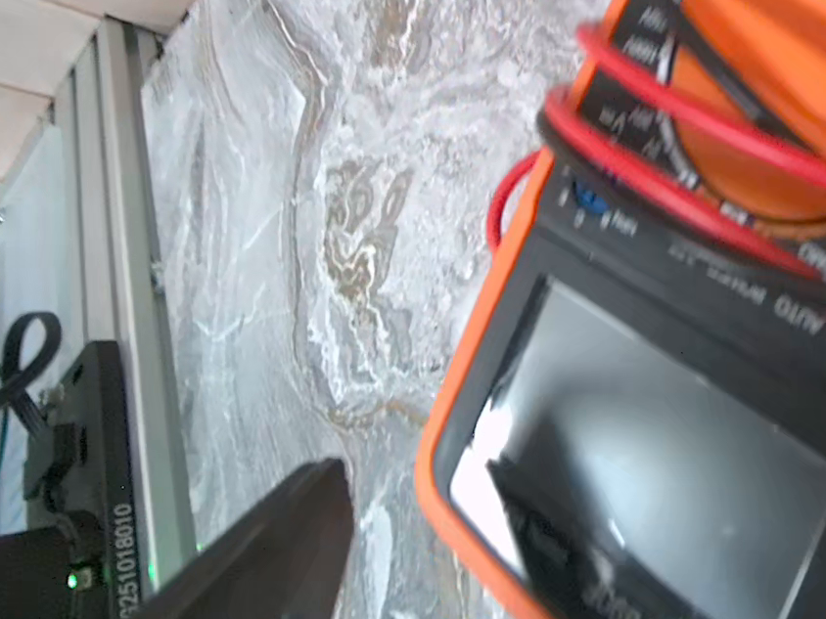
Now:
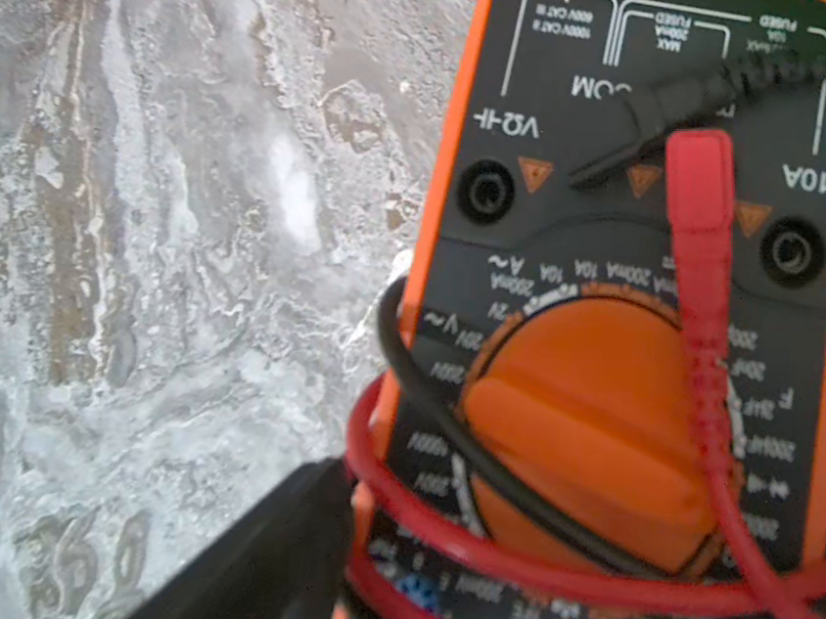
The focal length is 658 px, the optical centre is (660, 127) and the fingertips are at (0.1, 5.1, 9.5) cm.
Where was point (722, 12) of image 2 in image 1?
out of view
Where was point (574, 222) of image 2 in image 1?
out of view
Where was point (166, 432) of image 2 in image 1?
[436, 114]
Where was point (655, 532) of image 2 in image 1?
out of view
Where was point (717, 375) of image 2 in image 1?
out of view
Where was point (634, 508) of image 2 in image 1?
[825, 114]
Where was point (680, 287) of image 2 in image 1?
out of view
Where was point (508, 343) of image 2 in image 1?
out of view
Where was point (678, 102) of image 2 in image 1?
out of view
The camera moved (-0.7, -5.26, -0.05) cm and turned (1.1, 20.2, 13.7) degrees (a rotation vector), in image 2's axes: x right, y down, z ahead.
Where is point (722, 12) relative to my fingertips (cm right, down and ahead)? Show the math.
Same point in image 1: out of view, so can't triangulate
Depth ≈ 11.5 cm
Right of the camera = (x - centre x) × depth / focal length = (722 - 660) × 11.5 / 658 = 1.1 cm
Down from the camera = (y - centre y) × depth / focal length = (12 - 127) × 11.5 / 658 = -2.0 cm
Offset = (right, down, depth) - fingertips = (1.1, -2.0, 11.5) - (0.1, 5.1, 9.5) = (1.0, -7.1, 2.0) cm
Between the fingers? no
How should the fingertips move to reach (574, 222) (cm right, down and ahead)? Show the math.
Same point in image 1: out of view, so can't triangulate
Depth ≈ 10.9 cm
Right of the camera = (x - centre x) × depth / focal length = (574 - 660) × 10.9 / 658 = -1.4 cm
Down from the camera = (y - centre y) × depth / focal length = (222 - 127) × 10.9 / 658 = 1.6 cm
Offset = (right, down, depth) - fingertips = (-1.4, 1.6, 10.9) - (0.1, 5.1, 9.5) = (-1.5, -3.5, 1.4) cm
Between the fingers? no
